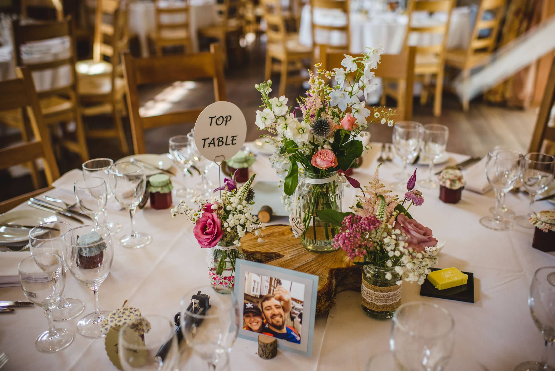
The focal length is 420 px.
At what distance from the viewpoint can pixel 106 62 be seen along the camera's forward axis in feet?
14.4

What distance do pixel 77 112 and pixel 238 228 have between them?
2.57 metres

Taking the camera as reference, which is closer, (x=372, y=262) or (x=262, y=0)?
(x=372, y=262)

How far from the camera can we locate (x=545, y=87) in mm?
1625

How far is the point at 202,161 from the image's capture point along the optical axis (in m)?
1.30

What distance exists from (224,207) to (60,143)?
3.00 metres

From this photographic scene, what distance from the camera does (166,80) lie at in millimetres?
1793

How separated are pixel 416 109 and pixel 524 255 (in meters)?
3.73

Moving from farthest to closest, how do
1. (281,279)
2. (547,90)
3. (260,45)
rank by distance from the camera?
1. (260,45)
2. (547,90)
3. (281,279)

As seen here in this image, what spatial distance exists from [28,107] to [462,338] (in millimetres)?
1552

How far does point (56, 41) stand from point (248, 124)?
183 cm

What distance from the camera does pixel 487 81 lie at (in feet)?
15.6

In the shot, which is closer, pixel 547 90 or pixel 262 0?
pixel 547 90

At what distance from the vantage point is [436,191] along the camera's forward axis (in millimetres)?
1360

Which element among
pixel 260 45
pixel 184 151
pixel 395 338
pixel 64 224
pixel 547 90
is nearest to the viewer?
pixel 395 338

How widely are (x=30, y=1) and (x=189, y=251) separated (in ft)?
17.2

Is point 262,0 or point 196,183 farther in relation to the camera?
point 262,0

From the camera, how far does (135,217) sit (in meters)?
1.25

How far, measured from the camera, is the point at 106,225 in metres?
1.19

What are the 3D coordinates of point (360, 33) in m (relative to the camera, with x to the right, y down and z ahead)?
(0.80, -1.46, 4.02)

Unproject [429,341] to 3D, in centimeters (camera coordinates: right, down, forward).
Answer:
(21, 21, 58)

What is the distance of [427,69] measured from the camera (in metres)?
4.04

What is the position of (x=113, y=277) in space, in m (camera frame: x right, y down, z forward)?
(-0.39, 0.22, 0.99)
